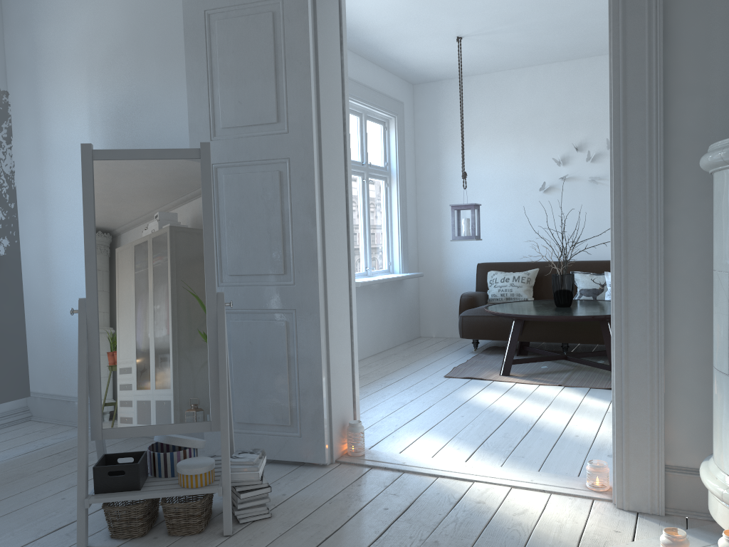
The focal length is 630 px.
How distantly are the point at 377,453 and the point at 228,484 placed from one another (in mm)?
1010

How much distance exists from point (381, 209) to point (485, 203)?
1152 millimetres

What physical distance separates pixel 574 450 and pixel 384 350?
326 cm

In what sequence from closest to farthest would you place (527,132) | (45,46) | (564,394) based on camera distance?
(45,46) → (564,394) → (527,132)

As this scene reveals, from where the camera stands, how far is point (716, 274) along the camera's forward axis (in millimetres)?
2006

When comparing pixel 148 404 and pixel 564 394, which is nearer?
pixel 148 404

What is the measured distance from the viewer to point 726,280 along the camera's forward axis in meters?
1.93

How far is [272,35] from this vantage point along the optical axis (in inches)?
117

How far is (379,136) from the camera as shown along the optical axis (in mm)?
6397

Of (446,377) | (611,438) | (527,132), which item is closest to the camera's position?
(611,438)

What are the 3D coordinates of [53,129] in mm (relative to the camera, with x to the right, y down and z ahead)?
(-1907, -954, 3865)

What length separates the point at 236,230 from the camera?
122 inches

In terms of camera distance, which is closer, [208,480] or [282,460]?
[208,480]

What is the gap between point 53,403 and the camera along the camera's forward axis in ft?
13.2

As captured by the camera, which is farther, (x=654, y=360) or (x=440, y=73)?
(x=440, y=73)

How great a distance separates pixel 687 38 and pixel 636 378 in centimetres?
126

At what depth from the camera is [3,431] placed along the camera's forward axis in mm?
3871

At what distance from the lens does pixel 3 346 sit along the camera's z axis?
3.46m

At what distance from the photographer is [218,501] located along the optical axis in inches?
105

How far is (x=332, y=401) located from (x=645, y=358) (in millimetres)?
1439

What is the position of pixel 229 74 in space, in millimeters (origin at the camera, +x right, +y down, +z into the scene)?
(-650, -1014, 3041)

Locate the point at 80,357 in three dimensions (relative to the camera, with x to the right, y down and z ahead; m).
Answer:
(-1.07, 0.27, 2.38)

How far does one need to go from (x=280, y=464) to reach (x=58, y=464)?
3.80ft
